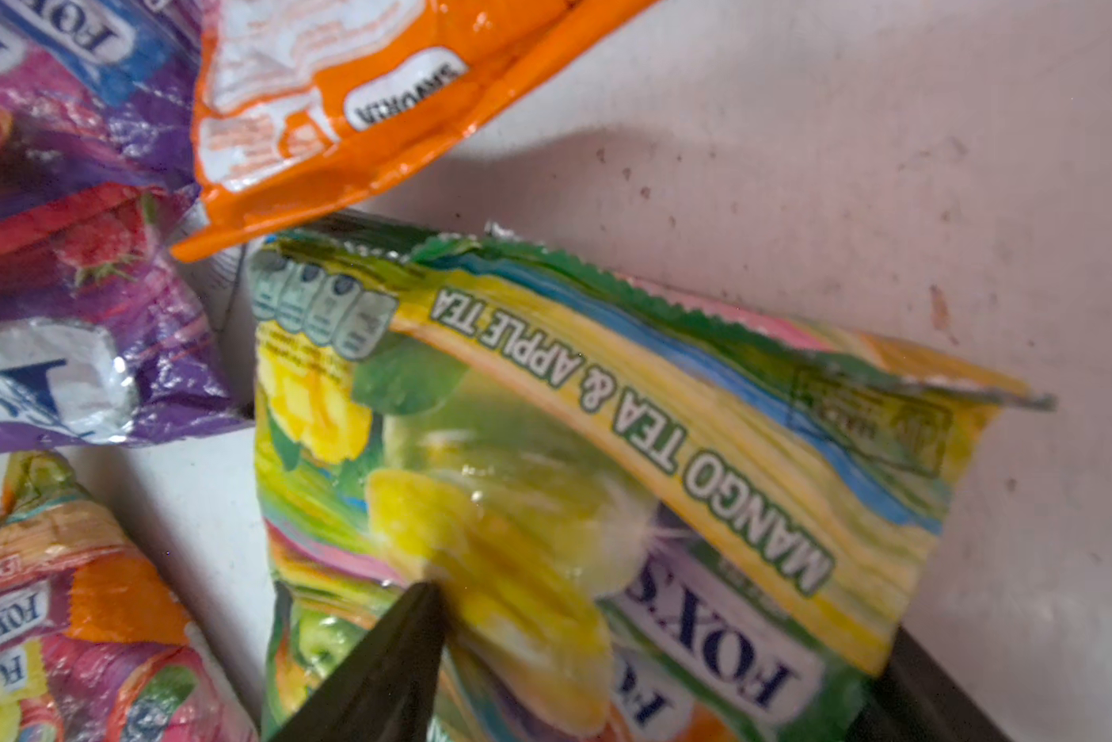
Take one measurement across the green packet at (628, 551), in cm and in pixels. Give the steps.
Physical size ~ 11.0 cm
Edges: (255, 453), (897, 622)
Size in pixels = sqrt((897 - 255)**2 + (622 - 453)**2) = 664 px
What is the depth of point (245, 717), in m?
0.161
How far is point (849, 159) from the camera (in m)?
0.087
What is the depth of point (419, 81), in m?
0.081
